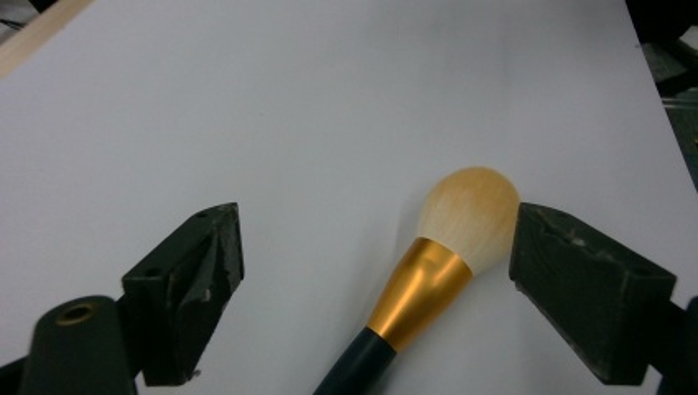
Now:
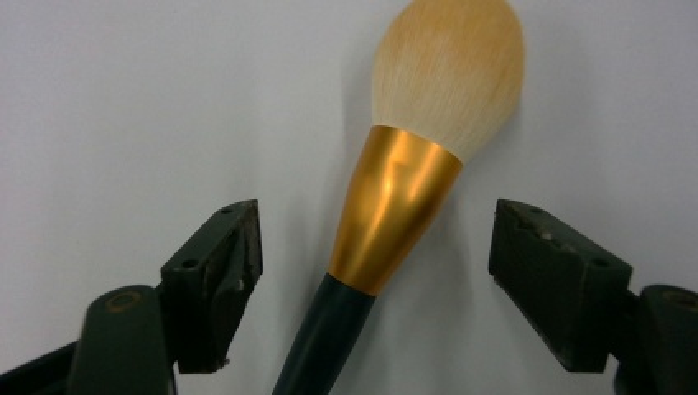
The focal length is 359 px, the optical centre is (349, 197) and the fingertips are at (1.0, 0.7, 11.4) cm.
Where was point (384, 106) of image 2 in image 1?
[425, 225]
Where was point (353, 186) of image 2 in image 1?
[395, 272]
